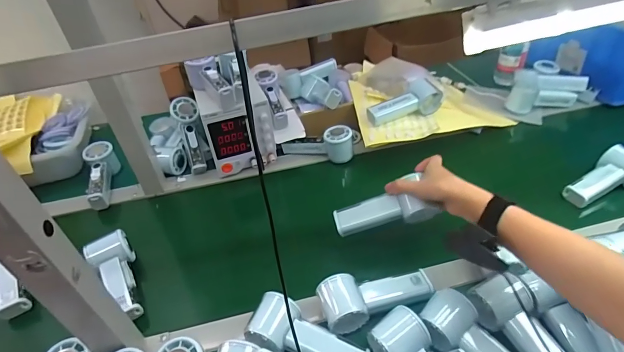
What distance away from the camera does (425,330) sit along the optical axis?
0.43 metres

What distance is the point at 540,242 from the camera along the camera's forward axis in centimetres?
37.6

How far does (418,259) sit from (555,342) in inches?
13.64

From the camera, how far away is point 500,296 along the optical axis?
474 mm

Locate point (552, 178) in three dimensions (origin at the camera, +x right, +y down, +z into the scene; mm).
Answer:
(577, 6, 883)

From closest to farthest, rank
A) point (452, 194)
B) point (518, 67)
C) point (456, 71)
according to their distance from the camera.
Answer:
1. point (452, 194)
2. point (518, 67)
3. point (456, 71)

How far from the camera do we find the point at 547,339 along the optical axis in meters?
0.43

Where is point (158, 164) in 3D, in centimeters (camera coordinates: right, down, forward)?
(-30.4, -2.3, 73.0)

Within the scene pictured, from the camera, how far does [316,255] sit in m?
0.84

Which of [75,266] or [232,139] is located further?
[232,139]

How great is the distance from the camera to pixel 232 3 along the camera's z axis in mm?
2437

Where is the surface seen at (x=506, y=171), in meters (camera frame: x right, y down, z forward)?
(0.454, -0.010, 0.860)

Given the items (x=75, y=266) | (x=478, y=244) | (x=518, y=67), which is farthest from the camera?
(x=518, y=67)

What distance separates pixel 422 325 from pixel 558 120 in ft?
2.43

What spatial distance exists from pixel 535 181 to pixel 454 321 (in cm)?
58.1

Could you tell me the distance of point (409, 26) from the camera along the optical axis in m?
2.04

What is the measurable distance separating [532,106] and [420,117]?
0.30 m

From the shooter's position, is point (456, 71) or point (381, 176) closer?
point (381, 176)

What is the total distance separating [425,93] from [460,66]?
0.47 m

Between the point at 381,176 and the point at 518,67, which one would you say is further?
the point at 518,67

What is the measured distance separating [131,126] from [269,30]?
1.459 ft

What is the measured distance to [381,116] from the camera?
2.423 ft

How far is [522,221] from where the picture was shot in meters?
0.40
